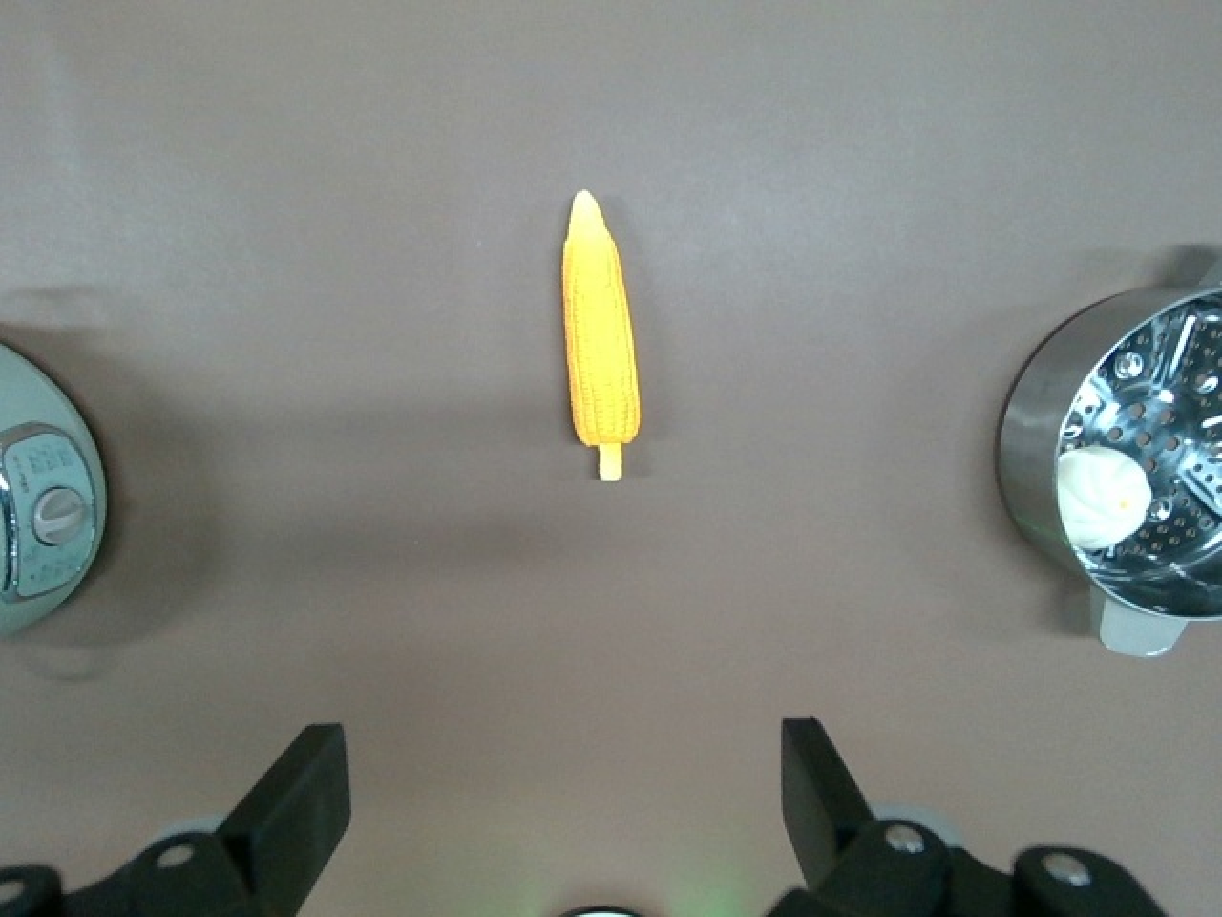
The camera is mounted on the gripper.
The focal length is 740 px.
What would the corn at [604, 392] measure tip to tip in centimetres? 21.1 cm.
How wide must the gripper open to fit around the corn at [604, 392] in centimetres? 4.6 cm.
